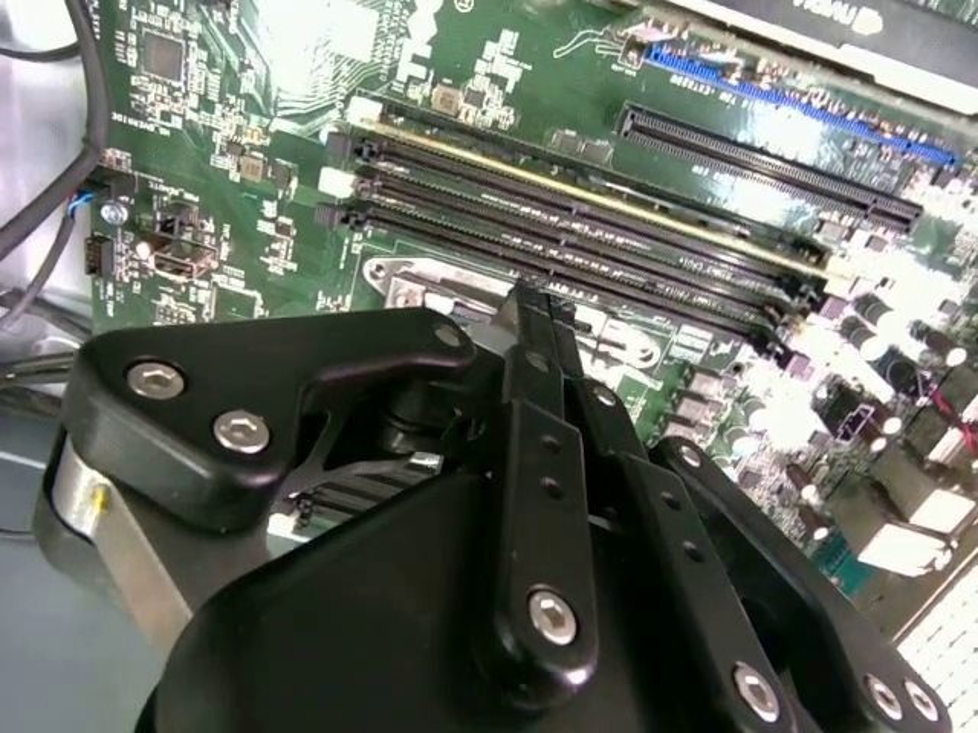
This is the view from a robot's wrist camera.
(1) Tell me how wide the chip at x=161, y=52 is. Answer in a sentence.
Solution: I'd say 1.2 centimeters.
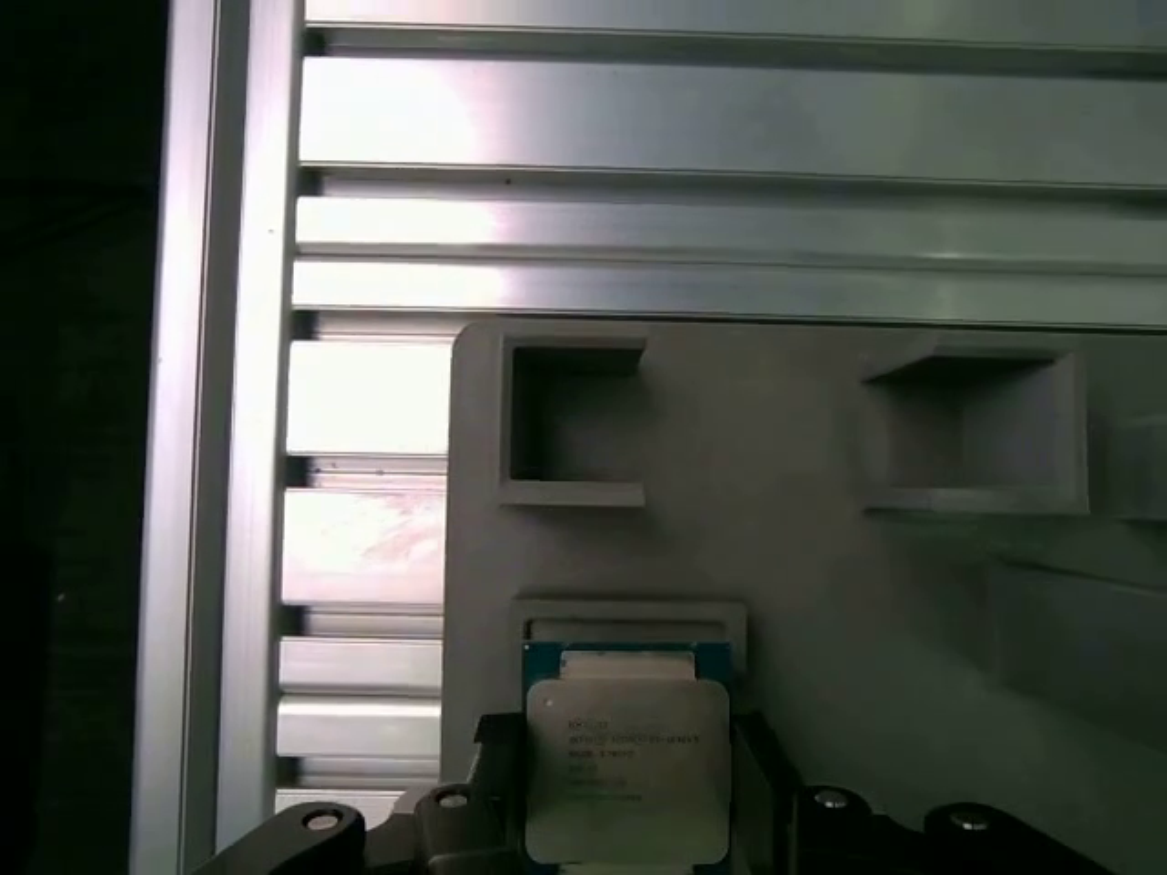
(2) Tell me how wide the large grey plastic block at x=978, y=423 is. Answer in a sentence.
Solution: I'd say 4.9 centimeters.
